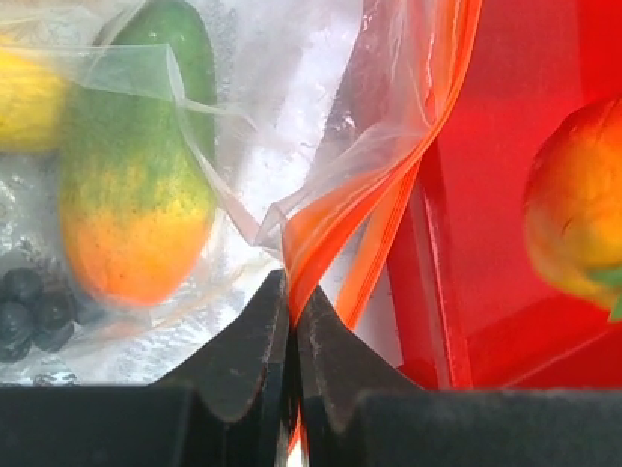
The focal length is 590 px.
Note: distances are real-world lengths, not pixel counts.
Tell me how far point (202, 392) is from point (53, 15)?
23.7 centimetres

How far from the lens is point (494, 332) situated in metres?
0.41

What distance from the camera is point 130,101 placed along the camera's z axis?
0.22 meters

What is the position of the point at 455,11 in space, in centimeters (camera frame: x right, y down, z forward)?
(3.8, -5.8, 15.2)

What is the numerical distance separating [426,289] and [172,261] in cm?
13.3

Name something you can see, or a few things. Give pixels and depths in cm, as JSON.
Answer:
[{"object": "mouth open", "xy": [292, 302], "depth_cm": 12.0}, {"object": "green-orange mango", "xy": [137, 202], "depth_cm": 21.6}]

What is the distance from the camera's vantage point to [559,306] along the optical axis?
1.422ft

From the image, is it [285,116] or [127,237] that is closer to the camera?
[127,237]

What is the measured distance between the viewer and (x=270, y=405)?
0.224ft

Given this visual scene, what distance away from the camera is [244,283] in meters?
0.33

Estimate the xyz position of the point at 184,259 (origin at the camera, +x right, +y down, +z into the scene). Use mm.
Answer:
(-50, 10, 233)

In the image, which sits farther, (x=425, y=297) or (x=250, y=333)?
(x=425, y=297)

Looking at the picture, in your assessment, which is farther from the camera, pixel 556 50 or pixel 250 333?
pixel 556 50

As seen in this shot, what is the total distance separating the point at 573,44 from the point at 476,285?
17.3 cm

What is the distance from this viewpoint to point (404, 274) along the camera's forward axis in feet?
1.10

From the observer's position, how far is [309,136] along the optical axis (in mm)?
317

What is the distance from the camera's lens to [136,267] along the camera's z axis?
0.725 ft

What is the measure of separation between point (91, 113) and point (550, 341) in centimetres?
35.8
